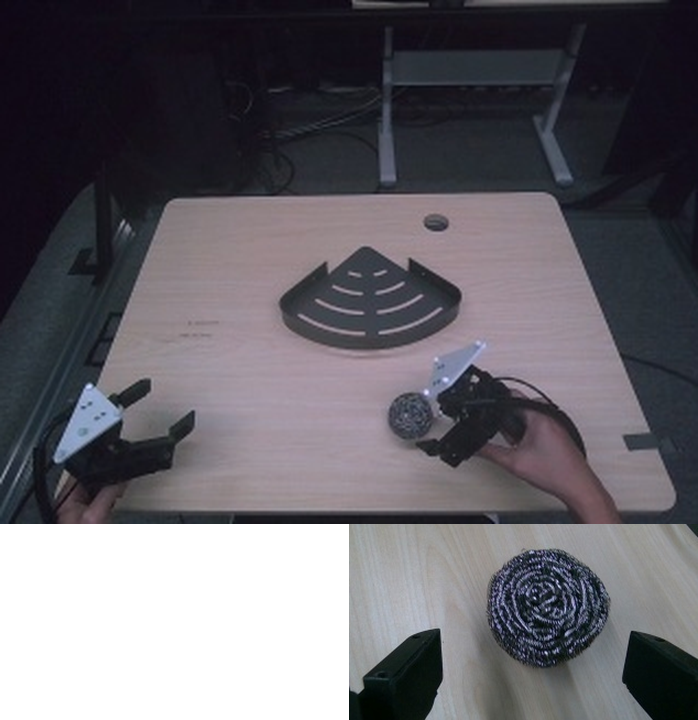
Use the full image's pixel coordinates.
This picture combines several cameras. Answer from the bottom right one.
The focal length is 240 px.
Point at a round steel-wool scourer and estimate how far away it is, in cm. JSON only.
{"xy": [548, 606], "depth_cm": 10.9}
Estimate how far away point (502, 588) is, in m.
0.114
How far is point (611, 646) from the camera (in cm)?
14.2
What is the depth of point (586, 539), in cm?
15.9
